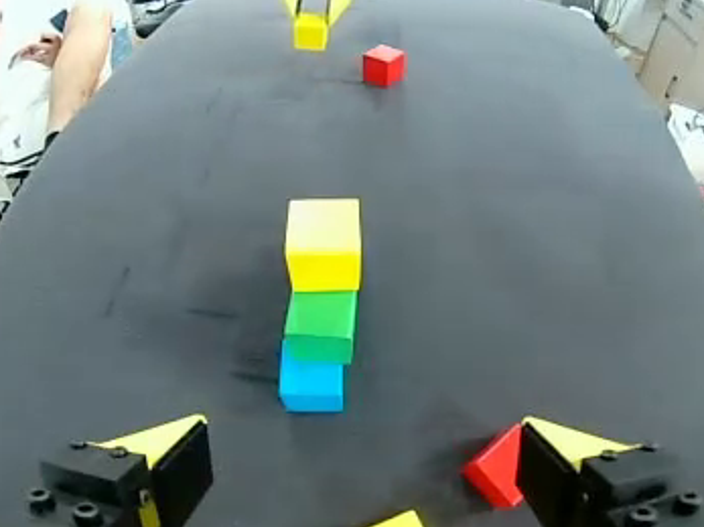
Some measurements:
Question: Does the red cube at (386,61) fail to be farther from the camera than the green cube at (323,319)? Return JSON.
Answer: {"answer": "no"}

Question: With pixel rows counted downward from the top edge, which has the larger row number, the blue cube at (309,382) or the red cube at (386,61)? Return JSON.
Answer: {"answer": "the blue cube"}

